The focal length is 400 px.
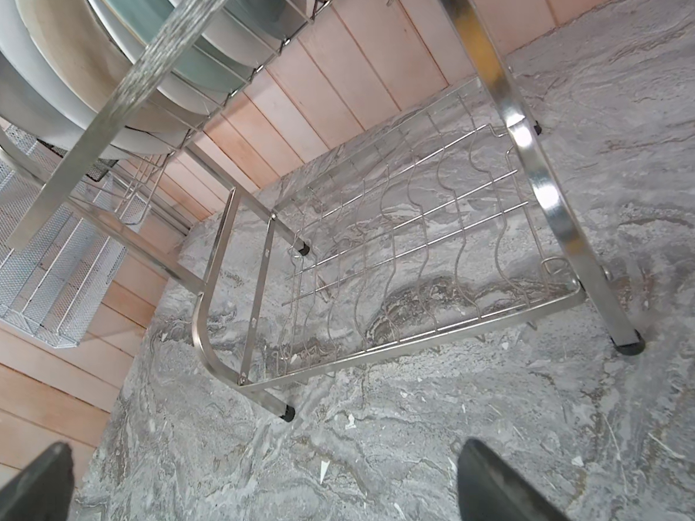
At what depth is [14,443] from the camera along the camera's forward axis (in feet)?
2.08

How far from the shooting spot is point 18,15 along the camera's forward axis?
167mm

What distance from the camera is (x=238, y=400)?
51.3 cm

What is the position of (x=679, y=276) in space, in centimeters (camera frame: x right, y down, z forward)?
(21.6, 0.8, 32.2)

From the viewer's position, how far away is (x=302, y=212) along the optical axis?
26.01 inches

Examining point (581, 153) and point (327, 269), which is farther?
point (327, 269)

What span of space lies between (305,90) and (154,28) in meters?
0.52

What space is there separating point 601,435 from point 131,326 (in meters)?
0.86

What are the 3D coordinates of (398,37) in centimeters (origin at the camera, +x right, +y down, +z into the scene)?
(6.7, -29.9, 57.4)

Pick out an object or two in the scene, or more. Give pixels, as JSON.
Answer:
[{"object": "two-tier wire dish rack", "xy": [541, 185]}]

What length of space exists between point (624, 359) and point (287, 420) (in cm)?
30.2

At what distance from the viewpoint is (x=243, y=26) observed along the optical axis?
0.621ft

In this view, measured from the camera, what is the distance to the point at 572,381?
322 millimetres

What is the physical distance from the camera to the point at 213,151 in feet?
2.60

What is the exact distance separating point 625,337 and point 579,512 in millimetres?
105

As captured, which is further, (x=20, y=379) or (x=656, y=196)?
(x=20, y=379)

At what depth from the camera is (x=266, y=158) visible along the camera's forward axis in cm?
78.4

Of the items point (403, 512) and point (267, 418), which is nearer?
point (403, 512)
